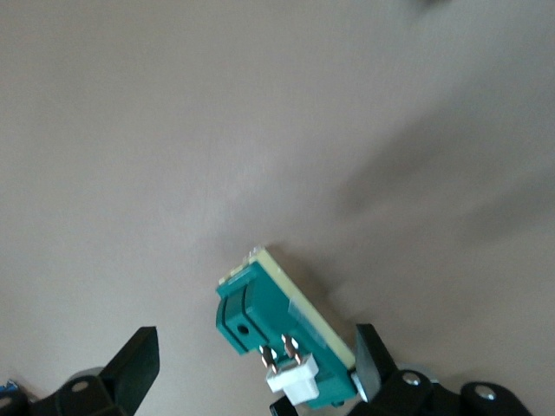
- Identify whichever of the switch at (x=264, y=316) and the surface at (x=99, y=391) lies farther from the camera. Reply in plain English.
- The switch at (x=264, y=316) is further.
- Looking at this photo, what's the depth of the surface at (x=500, y=322), in millimetres? A rough figure will do. Reply in plain English.
- Maybe 205 millimeters.
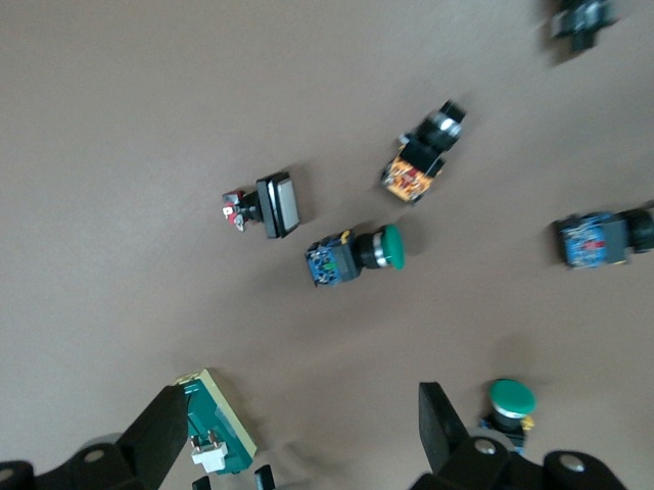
- Identify whichever of the surface at (x=577, y=133) and the switch at (x=217, y=424) lies farther from the camera. Reply in plain English.
- The switch at (x=217, y=424) is further.
- Looking at this photo, what's the depth of the surface at (x=173, y=342), in millimetres? A rough figure will do. Reply in plain English.
- Maybe 428 millimeters.
